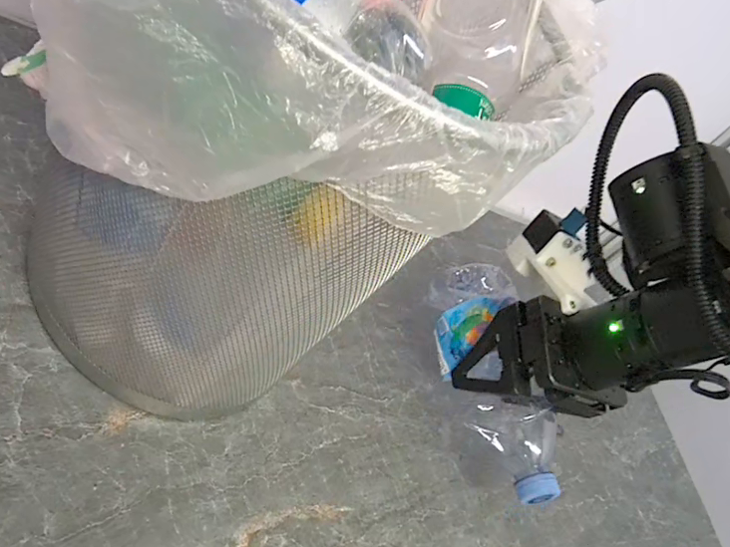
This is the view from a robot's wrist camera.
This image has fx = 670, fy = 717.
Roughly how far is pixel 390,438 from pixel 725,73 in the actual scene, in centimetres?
Approximately 60.1 centimetres.
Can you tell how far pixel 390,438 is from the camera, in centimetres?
Approximately 56.0 centimetres.
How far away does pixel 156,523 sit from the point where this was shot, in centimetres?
Approximately 39.2 centimetres.
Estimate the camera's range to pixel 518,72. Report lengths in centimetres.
Approximately 41.6 centimetres.
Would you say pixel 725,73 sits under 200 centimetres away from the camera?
Yes.
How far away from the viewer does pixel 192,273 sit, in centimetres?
Approximately 35.2 centimetres.
